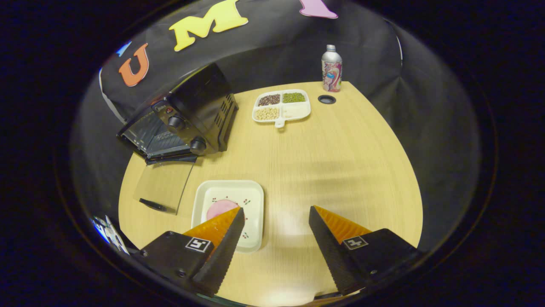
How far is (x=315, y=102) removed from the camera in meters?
0.367

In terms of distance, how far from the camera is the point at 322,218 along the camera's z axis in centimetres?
11.2

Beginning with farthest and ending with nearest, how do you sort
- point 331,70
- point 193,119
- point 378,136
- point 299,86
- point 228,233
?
point 299,86
point 331,70
point 378,136
point 193,119
point 228,233

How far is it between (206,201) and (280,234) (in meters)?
0.166

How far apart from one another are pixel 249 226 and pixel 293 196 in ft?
0.321

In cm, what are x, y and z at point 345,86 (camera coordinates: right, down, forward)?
(27.2, -29.7, 40.2)

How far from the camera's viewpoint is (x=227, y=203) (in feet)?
0.780

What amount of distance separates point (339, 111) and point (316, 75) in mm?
319

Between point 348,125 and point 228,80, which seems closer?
point 348,125

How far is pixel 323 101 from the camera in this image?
363 mm

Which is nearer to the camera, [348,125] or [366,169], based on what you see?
[366,169]

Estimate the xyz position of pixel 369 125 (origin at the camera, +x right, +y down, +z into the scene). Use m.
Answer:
(0.245, -0.087, 0.280)

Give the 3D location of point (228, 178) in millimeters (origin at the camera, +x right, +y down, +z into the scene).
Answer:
(-95, 53, 278)

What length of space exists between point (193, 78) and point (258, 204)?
0.313 m

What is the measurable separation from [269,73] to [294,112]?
12.83 inches

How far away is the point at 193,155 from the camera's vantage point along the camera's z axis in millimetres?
303

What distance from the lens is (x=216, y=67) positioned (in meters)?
0.288

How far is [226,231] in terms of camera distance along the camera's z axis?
0.304 feet

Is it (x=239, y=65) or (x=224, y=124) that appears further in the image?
(x=239, y=65)

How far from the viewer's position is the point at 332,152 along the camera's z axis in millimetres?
261

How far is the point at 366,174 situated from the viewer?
0.218m

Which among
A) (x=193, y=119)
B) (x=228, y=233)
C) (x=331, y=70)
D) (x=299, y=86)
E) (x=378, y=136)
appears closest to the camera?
(x=228, y=233)

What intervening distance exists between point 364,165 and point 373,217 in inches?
4.61
